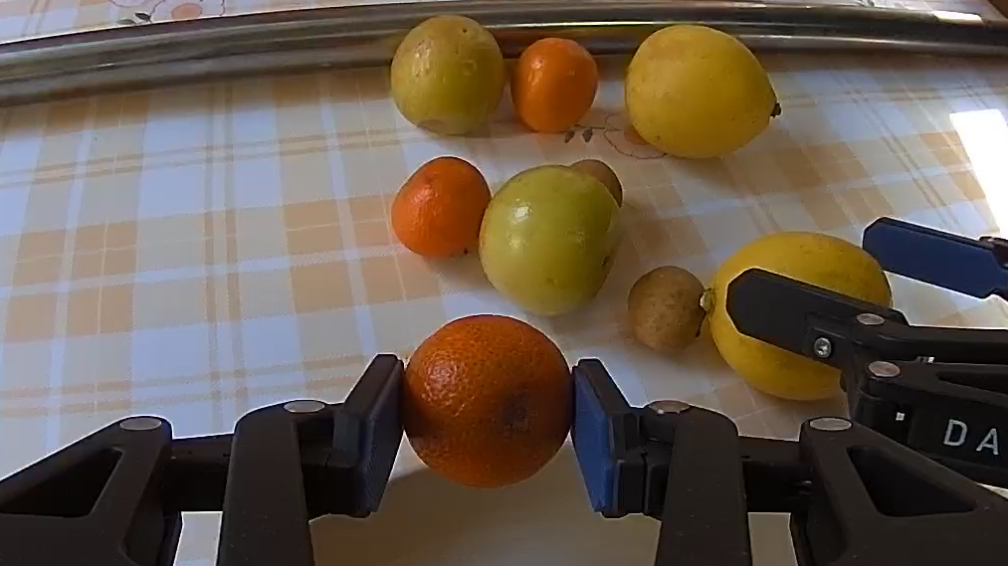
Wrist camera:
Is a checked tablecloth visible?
Yes

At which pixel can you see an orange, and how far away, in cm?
(486, 401), 13 cm

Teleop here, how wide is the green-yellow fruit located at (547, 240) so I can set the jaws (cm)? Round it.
The true width of the green-yellow fruit located at (547, 240) is 5 cm.

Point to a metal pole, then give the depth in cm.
(197, 56), 33 cm

